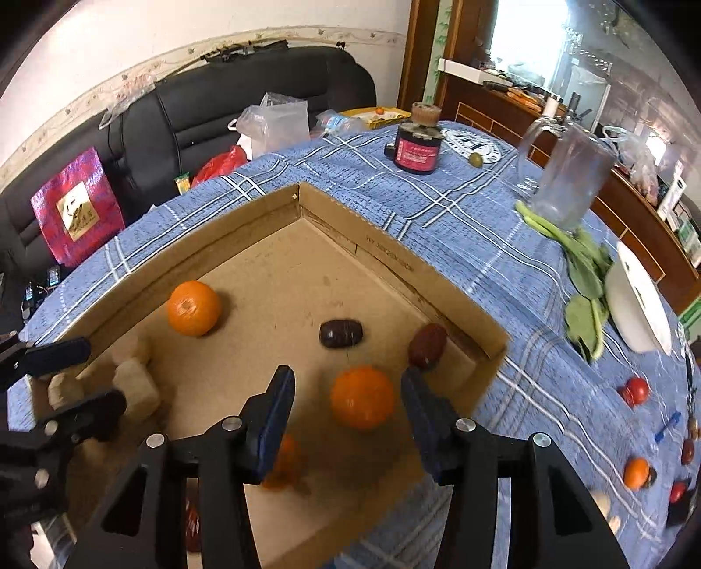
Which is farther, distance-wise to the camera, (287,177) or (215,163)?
(215,163)

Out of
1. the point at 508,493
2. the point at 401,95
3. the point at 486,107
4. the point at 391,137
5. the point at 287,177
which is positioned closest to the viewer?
the point at 508,493

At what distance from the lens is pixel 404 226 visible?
0.212 metres

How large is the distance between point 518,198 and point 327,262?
0.963 ft

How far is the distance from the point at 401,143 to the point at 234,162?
0.485 m

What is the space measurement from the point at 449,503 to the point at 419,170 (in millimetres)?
336

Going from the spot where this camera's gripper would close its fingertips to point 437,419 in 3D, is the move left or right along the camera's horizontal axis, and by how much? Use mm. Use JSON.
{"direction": "right", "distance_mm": 29}

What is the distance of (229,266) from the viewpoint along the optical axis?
7.91 inches

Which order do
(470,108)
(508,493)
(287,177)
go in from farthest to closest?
(470,108) > (287,177) > (508,493)

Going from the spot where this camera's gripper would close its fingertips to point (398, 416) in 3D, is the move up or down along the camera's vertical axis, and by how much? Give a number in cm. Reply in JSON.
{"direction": "down", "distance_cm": 3.1}

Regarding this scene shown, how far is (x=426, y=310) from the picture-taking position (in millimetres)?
181

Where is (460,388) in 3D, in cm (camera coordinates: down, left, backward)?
(5.6, -7.4, -15.6)

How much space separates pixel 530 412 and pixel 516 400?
0.052 ft

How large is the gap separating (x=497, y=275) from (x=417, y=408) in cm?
14.4

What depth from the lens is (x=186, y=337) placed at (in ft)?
0.535

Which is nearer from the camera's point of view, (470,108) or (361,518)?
(361,518)

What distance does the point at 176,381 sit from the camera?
14.5 cm

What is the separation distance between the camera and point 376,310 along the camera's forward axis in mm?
186

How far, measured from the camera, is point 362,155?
301 mm

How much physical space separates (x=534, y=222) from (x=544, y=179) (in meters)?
0.061

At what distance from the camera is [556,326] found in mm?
181

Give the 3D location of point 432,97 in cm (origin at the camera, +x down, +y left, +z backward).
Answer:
(-102.7, -43.1, -101.0)

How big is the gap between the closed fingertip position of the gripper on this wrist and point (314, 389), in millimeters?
34

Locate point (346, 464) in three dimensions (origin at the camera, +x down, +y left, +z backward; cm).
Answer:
(9.0, 0.0, -12.9)

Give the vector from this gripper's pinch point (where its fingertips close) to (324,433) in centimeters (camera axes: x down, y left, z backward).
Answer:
(3.7, 1.3, -0.9)

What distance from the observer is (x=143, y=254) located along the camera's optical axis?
198mm

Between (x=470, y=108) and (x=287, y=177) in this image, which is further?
(x=470, y=108)
